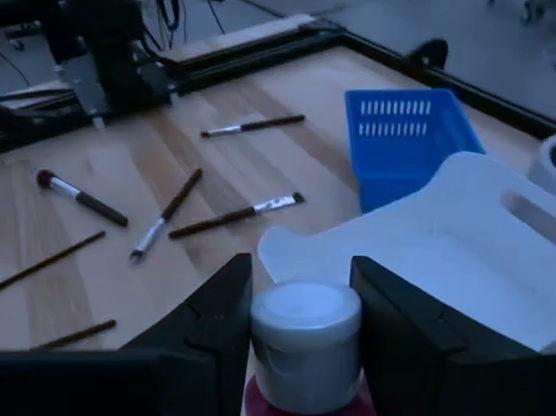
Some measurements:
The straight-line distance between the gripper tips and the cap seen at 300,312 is 1 inch.
